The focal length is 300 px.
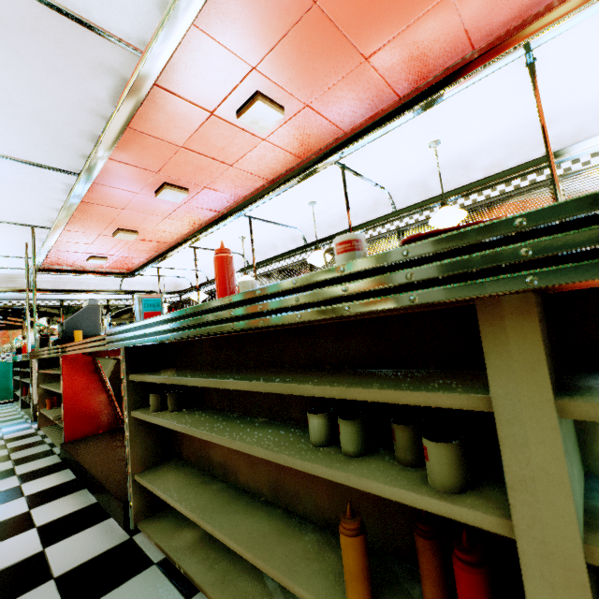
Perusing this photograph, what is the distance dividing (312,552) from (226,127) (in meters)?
3.51

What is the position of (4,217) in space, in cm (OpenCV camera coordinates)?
(-426, -118, 432)

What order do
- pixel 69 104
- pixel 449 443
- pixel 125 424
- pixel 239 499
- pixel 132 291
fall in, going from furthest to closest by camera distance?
pixel 132 291, pixel 69 104, pixel 125 424, pixel 239 499, pixel 449 443

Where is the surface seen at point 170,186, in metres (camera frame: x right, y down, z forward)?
(-1.77, -1.55, 4.12)

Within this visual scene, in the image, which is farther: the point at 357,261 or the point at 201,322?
the point at 201,322

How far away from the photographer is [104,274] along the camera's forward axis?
791 centimetres

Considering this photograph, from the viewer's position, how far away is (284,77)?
261cm

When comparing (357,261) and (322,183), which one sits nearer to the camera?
(357,261)

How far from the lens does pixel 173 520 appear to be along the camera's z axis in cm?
172

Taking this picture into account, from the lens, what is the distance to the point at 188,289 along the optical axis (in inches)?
387

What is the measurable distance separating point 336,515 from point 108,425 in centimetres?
332

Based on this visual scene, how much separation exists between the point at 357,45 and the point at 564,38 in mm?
1686

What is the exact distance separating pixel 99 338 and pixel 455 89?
3.63 metres

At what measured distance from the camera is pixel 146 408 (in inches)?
71.9

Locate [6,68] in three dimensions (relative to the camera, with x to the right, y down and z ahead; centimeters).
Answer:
(-210, -165, 214)

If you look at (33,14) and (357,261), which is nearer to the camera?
(357,261)

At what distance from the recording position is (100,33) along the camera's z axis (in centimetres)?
195

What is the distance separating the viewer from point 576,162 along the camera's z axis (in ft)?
11.6

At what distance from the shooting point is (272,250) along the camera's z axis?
6996 mm

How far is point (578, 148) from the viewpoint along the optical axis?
3443 millimetres

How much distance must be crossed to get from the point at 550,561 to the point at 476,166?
15.5ft

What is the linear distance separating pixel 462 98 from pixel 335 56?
141 cm

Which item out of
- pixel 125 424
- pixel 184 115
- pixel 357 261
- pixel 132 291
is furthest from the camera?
pixel 132 291
